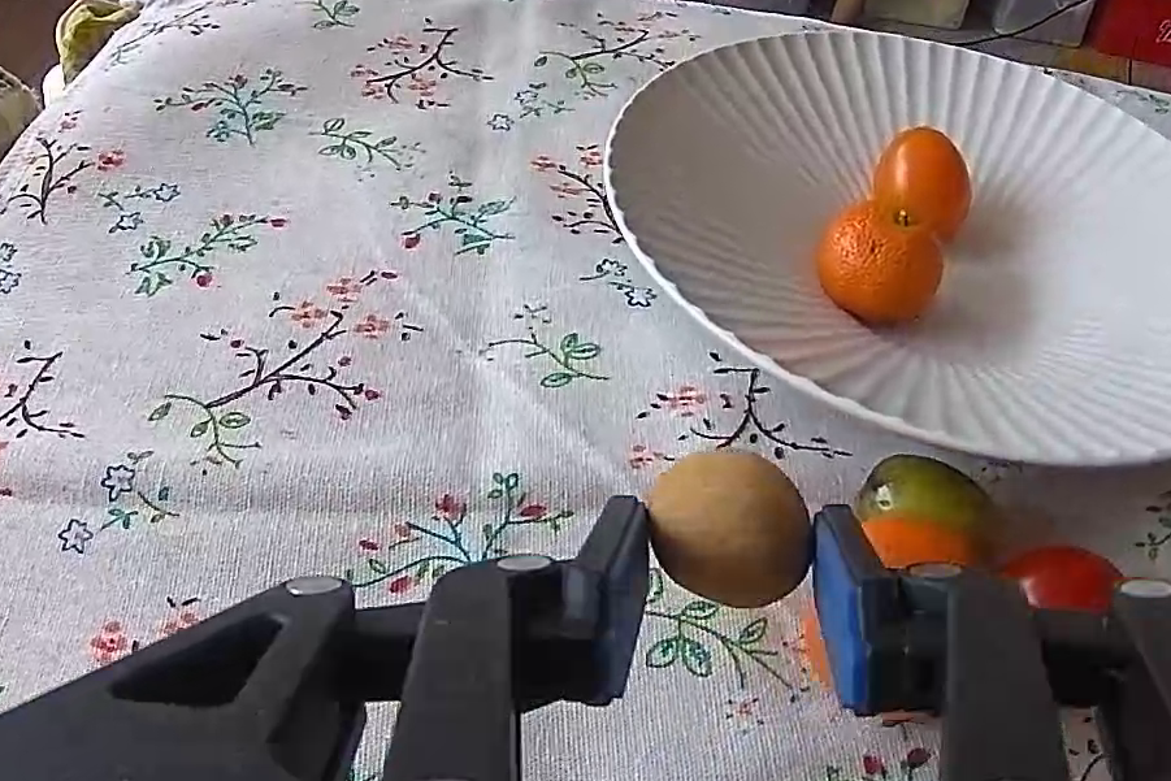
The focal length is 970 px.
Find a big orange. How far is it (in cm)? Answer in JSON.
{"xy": [920, 178], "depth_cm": 30.3}
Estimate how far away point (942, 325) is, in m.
0.29
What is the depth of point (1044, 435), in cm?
21.6
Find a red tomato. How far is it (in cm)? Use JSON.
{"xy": [1057, 577], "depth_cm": 19.1}
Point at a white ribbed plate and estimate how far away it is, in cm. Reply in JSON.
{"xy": [1107, 319], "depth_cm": 28.7}
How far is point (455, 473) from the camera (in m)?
0.22
